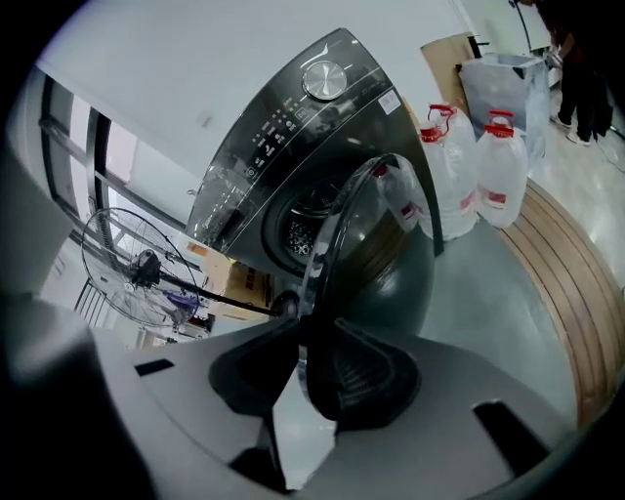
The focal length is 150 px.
- Given the spot at pixel (437,296) and the spot at pixel (328,138), return the one farther from the camera.
- The spot at pixel (437,296).
- quick check: the spot at pixel (267,123) or the spot at pixel (310,151) closer to cam?
- The spot at pixel (267,123).
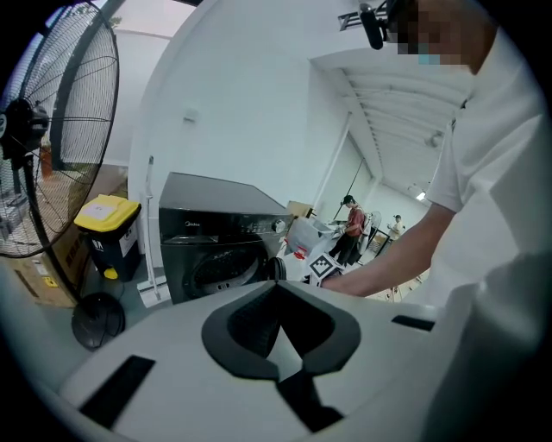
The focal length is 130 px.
- Given the spot at pixel (233,275) and the spot at pixel (311,116), return the one farther from the camera.
- The spot at pixel (311,116).
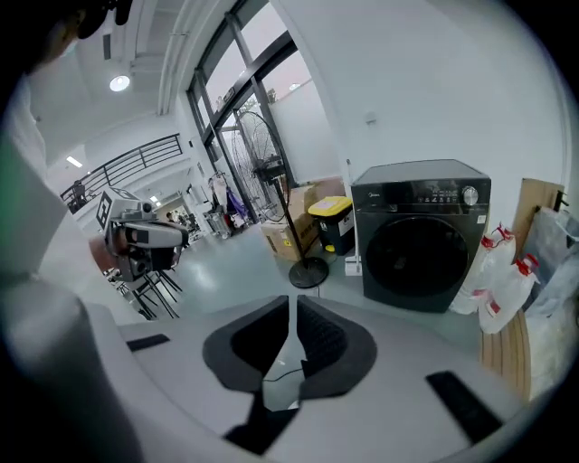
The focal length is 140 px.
- Given the spot at pixel (363,268) and the spot at pixel (178,209), return the one farther from the camera.
- The spot at pixel (178,209).
